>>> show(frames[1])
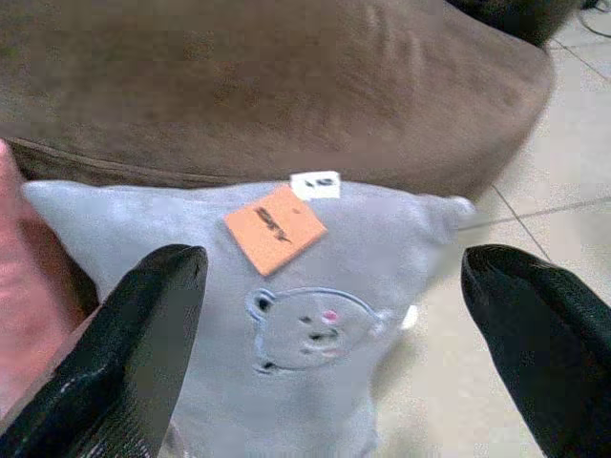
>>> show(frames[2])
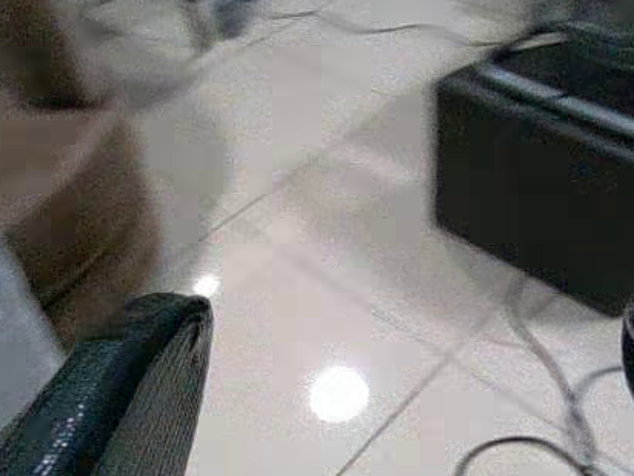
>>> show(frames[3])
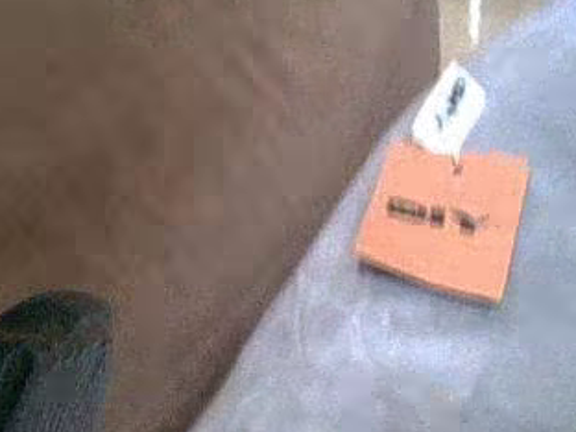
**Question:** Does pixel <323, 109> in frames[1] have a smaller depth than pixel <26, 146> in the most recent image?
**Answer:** No

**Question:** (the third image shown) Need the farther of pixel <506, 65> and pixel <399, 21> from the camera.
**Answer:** Pixel <399, 21>

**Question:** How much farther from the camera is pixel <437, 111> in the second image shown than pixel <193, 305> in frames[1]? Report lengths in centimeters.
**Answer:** 91.1 centimetres

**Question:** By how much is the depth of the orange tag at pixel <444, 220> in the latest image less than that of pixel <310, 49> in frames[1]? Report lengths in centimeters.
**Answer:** 12.7 centimetres

